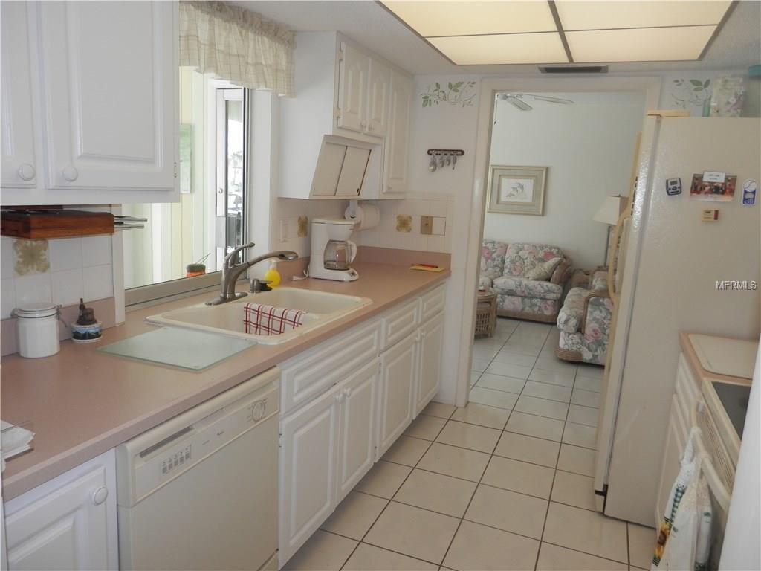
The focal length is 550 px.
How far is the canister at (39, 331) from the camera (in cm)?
156.8
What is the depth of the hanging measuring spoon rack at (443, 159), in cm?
345.3
